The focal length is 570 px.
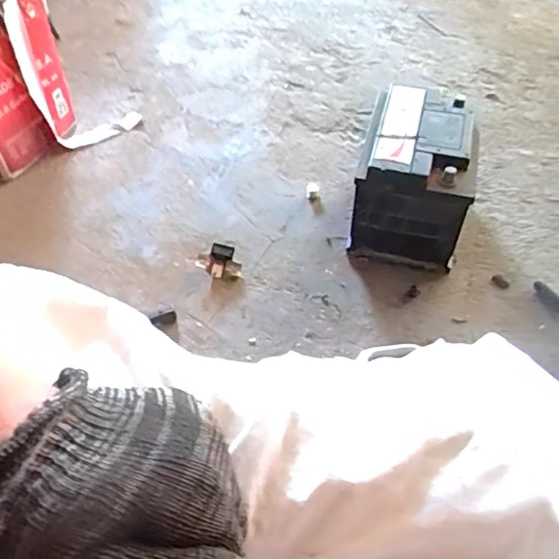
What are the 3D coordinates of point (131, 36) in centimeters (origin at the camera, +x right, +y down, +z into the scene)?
(-37.7, -61.9, 143.4)

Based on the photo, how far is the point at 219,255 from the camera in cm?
90.6

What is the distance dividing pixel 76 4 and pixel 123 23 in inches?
6.37

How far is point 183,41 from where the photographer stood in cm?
139.7

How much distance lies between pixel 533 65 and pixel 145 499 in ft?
4.341

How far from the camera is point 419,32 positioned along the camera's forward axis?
1.374 m

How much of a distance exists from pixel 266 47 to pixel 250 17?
0.537 feet

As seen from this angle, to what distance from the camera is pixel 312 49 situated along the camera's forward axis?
1.361 meters

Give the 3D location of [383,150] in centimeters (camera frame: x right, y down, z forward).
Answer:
(15.0, -18.7, 81.7)

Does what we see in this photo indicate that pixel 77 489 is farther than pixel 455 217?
No

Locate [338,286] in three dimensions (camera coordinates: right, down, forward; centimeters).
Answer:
(9.2, 1.1, 89.0)

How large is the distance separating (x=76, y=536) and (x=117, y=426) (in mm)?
43

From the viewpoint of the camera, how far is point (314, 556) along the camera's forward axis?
0.909 ft

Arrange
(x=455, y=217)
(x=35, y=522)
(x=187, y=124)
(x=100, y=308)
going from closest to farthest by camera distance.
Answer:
1. (x=35, y=522)
2. (x=100, y=308)
3. (x=455, y=217)
4. (x=187, y=124)

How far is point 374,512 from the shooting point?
0.892 ft

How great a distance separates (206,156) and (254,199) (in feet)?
0.538

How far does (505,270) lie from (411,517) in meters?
0.692

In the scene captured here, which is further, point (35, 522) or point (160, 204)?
point (160, 204)

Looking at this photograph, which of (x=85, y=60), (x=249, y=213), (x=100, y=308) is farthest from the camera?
(x=85, y=60)

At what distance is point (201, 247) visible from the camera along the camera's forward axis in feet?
3.093

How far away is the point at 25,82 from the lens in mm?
1041

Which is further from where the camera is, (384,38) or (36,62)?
(384,38)

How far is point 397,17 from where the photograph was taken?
1.417m
